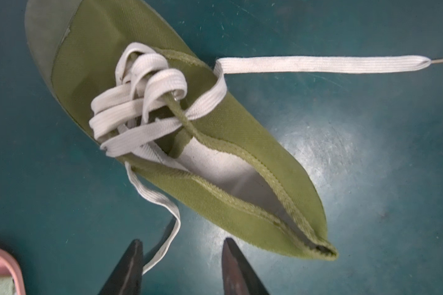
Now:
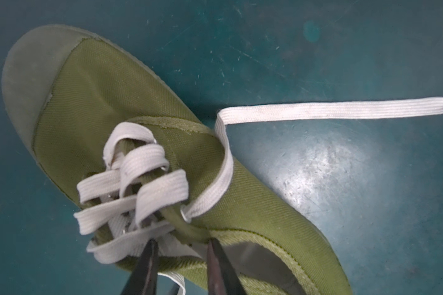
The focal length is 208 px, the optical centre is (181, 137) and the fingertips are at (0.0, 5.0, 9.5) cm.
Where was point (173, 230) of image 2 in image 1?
[174, 129]
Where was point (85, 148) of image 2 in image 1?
[97, 81]
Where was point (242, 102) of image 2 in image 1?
[239, 54]
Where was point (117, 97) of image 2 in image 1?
[128, 30]
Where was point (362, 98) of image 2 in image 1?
[347, 54]
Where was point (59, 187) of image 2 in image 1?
[72, 117]
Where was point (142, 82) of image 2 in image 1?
[150, 21]
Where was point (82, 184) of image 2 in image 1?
[96, 99]
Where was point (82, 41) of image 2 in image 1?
out of view
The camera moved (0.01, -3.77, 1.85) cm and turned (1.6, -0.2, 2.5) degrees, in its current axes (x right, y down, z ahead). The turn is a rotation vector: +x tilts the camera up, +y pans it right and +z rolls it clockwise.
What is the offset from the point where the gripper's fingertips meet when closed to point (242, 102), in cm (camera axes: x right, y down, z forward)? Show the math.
Match in image 1: (239, 54)
Lens distortion: small, but non-square pixels can throw off triangulation
Estimated depth ≈ 15.8 cm
Right of the camera ≈ 4.6 cm
Down from the camera ≈ -2.5 cm
From the fingertips = (right, down, depth) - fingertips = (4.6, -2.5, 15.8) - (0.0, 5.0, 9.5) = (4.6, -7.5, 6.3) cm
Would the fingertips close on that exact spot? no
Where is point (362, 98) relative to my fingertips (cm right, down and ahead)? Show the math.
Match in image 1: (347, 54)
Lens distortion: small, but non-square pixels can throw off triangulation
Estimated depth ≈ 15.4 cm
Right of the camera ≈ 13.4 cm
Down from the camera ≈ -2.7 cm
From the fingertips = (right, down, depth) - fingertips = (13.4, -2.7, 15.4) - (0.0, 5.0, 9.5) = (13.4, -7.7, 5.9) cm
Would the fingertips close on that exact spot? no
